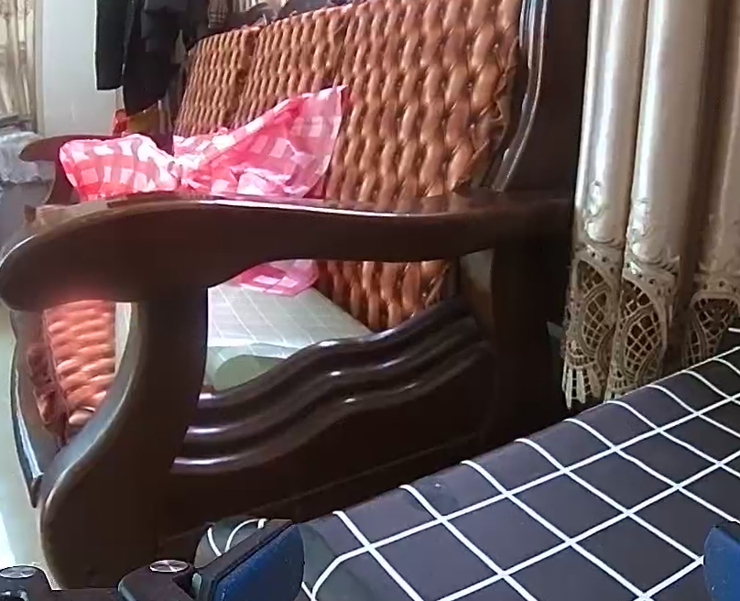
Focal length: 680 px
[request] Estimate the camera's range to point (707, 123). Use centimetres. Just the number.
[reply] 54.8
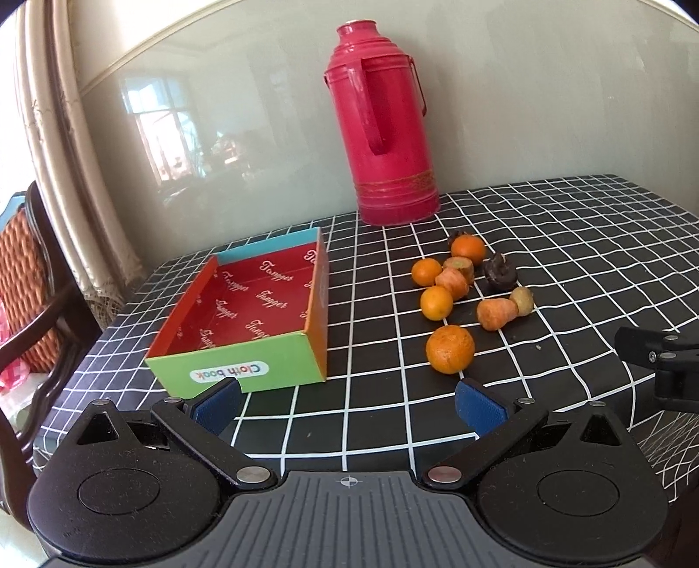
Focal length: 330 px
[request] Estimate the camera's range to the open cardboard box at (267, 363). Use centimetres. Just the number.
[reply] 25.2
